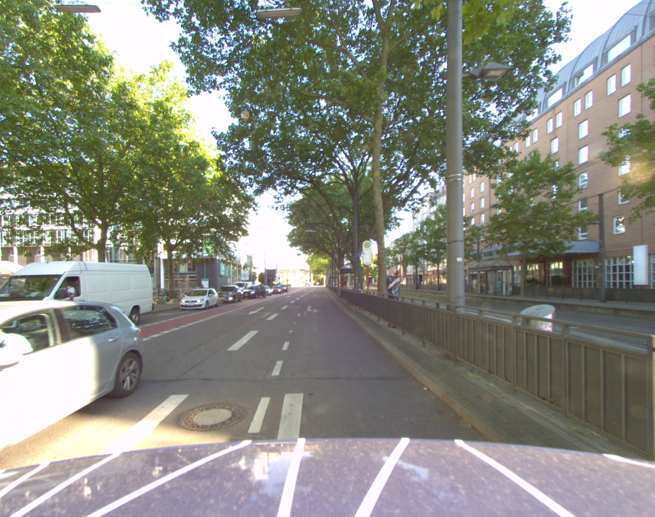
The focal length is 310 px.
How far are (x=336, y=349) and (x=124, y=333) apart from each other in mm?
4735

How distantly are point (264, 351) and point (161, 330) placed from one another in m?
6.34

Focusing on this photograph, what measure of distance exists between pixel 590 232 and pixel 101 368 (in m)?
44.3

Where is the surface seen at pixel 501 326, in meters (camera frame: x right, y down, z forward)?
(2.05, 0.82, 3.78)

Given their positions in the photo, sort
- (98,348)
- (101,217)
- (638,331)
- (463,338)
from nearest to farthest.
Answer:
(98,348)
(463,338)
(638,331)
(101,217)

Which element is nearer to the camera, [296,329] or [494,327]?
[494,327]

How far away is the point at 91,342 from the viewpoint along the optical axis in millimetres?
3838

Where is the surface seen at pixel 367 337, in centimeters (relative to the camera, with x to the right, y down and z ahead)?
(111, 227, 868)

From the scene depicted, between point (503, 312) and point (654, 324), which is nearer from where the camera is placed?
point (654, 324)

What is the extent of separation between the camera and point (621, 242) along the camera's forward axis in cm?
3196

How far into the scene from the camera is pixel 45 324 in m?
3.09

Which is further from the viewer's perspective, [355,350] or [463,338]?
[355,350]

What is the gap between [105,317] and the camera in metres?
4.10

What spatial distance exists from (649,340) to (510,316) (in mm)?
5894

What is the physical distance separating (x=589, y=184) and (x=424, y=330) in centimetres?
4011

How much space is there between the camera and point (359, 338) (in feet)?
28.7

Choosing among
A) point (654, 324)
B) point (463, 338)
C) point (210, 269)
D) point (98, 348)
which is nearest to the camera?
point (98, 348)

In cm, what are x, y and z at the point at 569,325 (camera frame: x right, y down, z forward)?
(903, 257, 1219)

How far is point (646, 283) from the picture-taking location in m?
29.4

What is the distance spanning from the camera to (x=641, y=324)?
1251 cm

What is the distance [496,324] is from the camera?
3.92 metres

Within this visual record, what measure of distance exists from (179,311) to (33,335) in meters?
18.4

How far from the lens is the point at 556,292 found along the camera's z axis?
74.9 ft
